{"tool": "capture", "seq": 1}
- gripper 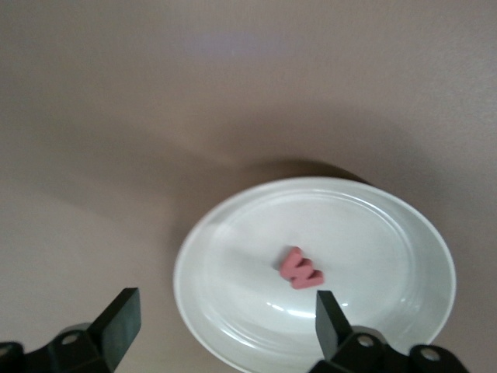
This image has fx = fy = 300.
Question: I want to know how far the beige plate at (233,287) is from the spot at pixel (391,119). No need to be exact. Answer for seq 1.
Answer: 7 in.

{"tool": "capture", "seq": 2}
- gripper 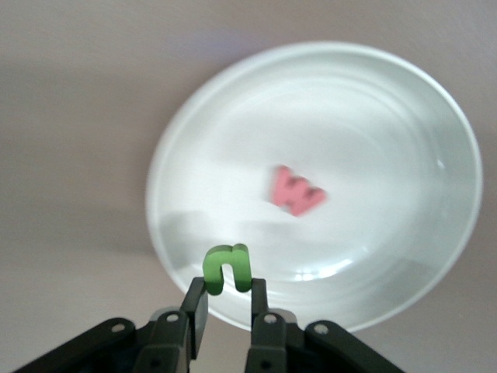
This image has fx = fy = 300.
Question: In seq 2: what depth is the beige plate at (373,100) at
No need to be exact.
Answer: 7 in.

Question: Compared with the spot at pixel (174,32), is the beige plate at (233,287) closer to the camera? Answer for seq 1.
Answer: No.

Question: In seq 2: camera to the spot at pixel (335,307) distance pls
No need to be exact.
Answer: 9 in.

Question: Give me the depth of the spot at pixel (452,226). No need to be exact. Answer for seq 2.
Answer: 8 in.

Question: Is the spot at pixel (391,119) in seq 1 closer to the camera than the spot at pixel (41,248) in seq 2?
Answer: Yes.

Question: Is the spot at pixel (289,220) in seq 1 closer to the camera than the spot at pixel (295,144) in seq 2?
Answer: No.

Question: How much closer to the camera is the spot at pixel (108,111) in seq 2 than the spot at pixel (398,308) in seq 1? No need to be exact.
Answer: 2 in.

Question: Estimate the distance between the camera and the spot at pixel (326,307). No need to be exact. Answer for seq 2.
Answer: 9 in.

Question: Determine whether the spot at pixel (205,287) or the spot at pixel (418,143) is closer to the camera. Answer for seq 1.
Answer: The spot at pixel (418,143).

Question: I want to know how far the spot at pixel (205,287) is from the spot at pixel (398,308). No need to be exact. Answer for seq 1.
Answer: 6 in.

